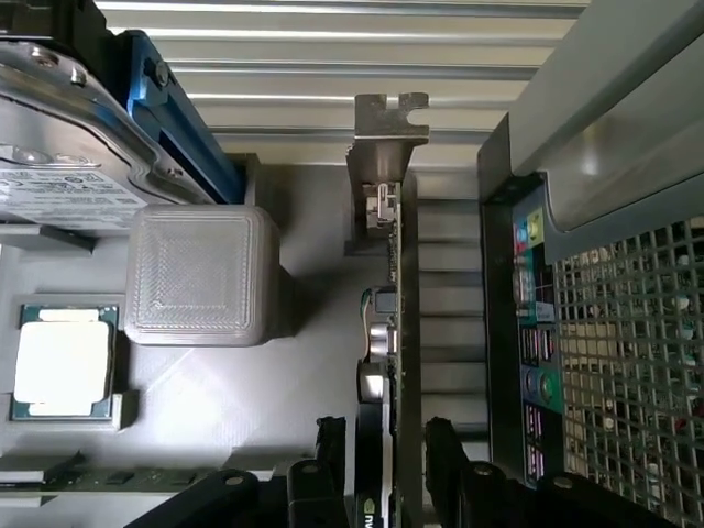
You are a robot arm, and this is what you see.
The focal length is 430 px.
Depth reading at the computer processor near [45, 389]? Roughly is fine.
20 cm or so.
